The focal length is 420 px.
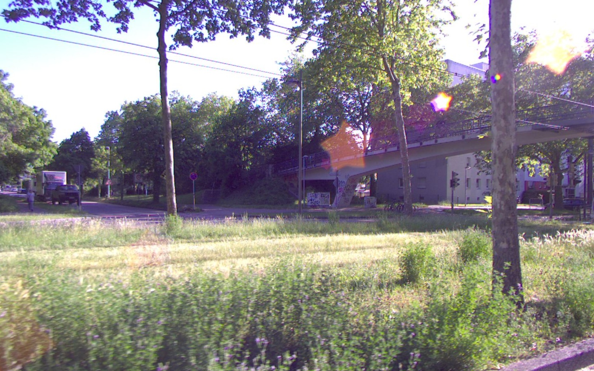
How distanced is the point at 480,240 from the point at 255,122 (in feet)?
128

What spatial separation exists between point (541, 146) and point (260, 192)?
25775mm

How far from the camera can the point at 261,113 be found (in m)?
53.3

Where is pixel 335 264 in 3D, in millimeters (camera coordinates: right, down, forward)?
(633, 1250, 6948)

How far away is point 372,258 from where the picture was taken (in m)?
7.74

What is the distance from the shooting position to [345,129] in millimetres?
52789

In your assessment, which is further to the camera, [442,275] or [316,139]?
[316,139]

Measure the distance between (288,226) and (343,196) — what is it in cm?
2772

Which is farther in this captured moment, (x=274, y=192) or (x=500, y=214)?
(x=274, y=192)

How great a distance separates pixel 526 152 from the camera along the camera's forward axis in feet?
148

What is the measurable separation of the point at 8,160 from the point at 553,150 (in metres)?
53.8

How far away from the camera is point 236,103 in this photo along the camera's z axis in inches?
2151

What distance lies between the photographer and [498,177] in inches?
201

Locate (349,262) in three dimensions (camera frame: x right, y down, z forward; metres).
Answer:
(0.93, 1.34, 7.67)

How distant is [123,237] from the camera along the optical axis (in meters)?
10.9

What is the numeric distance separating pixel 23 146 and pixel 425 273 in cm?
4089

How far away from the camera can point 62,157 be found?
65314mm

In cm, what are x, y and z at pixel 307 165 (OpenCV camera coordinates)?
(100, -197, 4378)

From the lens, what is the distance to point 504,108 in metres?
5.08

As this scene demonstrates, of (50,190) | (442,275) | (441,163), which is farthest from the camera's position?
(441,163)

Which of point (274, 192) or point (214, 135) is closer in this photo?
point (274, 192)

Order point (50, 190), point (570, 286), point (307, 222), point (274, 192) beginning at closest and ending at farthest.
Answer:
point (570, 286)
point (307, 222)
point (274, 192)
point (50, 190)

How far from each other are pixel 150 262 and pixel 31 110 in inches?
1468
